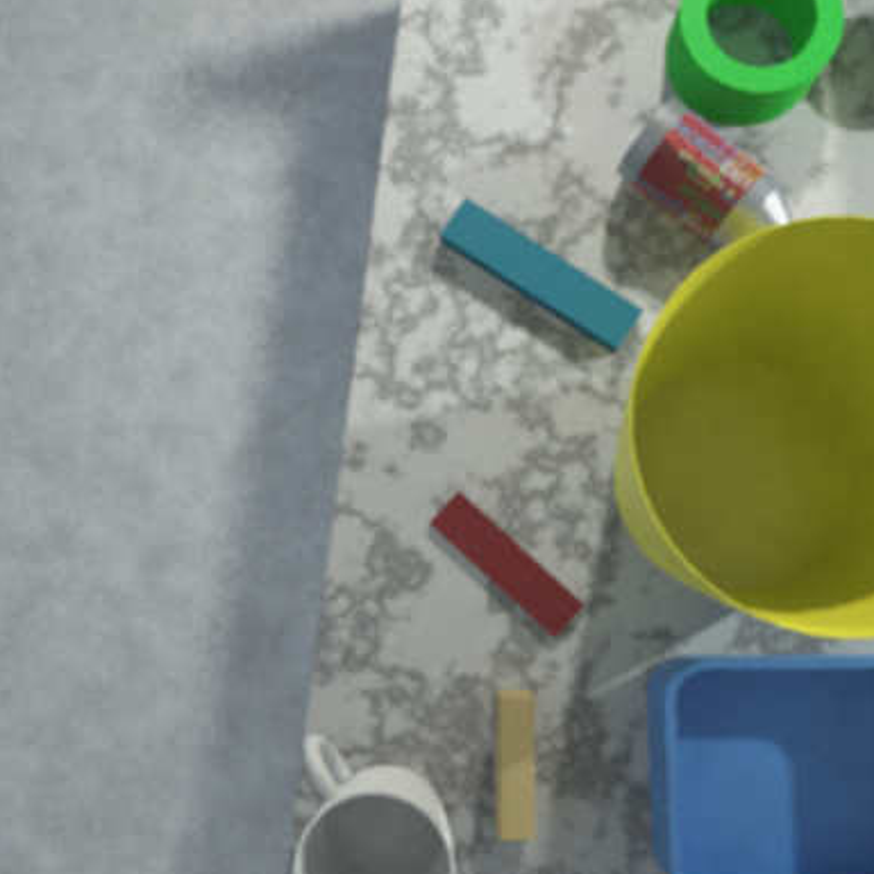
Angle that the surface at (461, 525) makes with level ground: 0°
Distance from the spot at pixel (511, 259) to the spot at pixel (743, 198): 15.8 cm
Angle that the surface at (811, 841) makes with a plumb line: 90°
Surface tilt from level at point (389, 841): 0°
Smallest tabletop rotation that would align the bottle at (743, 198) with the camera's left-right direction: 41°
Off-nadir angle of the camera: 10°
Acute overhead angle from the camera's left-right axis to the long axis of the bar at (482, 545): 43°
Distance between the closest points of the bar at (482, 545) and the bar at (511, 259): 14.4 cm
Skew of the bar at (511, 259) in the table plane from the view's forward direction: 56°
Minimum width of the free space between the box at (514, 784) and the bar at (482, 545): 4.1 cm
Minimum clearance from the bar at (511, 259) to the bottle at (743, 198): 6.2 cm
